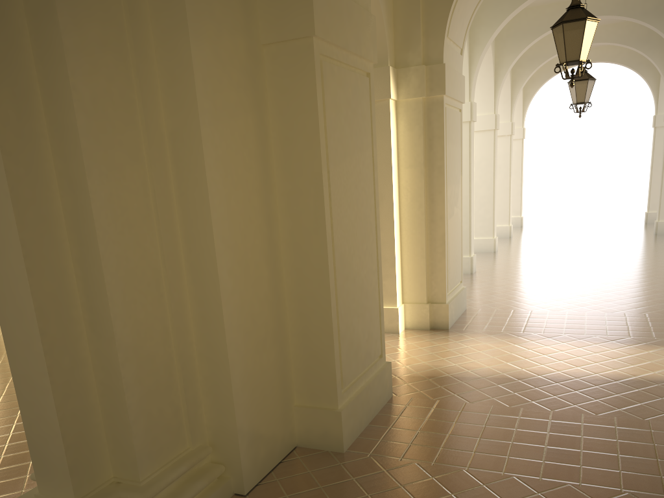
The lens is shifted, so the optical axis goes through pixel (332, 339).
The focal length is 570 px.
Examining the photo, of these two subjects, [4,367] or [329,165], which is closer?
[329,165]

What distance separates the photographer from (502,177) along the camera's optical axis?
20.4 m

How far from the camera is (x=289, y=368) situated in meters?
5.33

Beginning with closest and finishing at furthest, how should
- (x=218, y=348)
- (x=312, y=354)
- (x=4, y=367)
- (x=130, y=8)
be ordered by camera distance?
(x=130, y=8), (x=218, y=348), (x=312, y=354), (x=4, y=367)

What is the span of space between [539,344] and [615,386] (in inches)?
69.6

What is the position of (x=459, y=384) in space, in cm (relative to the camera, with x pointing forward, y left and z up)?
(688, -154, -54)

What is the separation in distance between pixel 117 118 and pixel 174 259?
102cm

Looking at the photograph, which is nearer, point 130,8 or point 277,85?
point 130,8

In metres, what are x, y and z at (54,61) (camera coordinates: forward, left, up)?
(3.35, 1.64, 1.64)

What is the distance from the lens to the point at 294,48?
4.53 meters

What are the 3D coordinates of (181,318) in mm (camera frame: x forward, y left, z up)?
(4324, 1148, 164)

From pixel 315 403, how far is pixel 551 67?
72.1ft

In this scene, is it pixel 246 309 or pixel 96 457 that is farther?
pixel 246 309

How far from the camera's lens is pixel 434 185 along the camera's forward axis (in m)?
8.80

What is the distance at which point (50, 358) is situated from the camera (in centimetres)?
362

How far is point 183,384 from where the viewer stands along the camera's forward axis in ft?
14.4

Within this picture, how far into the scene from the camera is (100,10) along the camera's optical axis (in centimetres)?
352

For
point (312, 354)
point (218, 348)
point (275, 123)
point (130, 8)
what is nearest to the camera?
point (130, 8)

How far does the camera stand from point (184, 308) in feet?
14.3

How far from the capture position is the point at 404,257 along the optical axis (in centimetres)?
920

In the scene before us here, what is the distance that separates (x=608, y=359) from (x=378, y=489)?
14.1 ft

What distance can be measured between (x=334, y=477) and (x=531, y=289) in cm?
838

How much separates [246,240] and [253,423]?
1.52m
